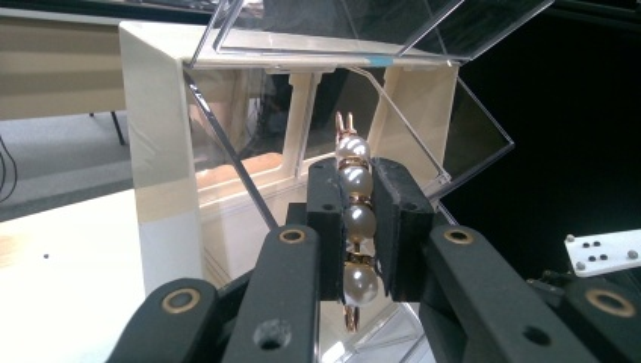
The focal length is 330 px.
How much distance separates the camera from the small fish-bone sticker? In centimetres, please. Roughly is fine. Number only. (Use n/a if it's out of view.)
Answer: n/a
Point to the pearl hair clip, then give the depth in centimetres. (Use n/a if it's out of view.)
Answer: x=359, y=224, 10 centimetres
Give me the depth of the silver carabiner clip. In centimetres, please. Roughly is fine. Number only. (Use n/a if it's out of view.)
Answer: n/a
